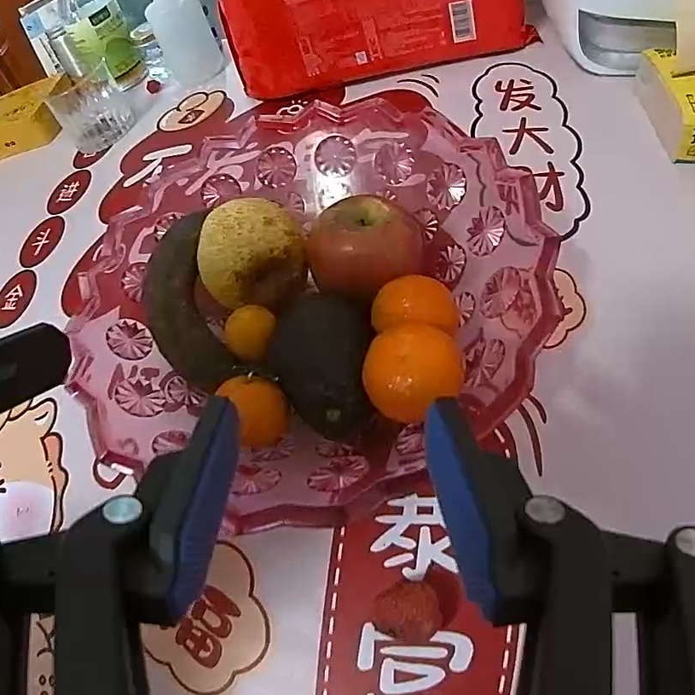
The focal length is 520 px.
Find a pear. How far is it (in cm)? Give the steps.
Position in the image: (249, 251)
Edges: (196, 254), (305, 254)
Size in pixels = 305 - 196 = 109 px
Actual size ~ 6.3 cm
Distance = focal length * actual size / size in pixels = 520 * 6.3 / 109 = 30.1 cm
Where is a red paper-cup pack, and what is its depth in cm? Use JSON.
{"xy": [373, 20], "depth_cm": 42.3}
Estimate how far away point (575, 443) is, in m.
0.241
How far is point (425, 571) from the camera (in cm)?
22.2
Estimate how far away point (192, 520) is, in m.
0.077
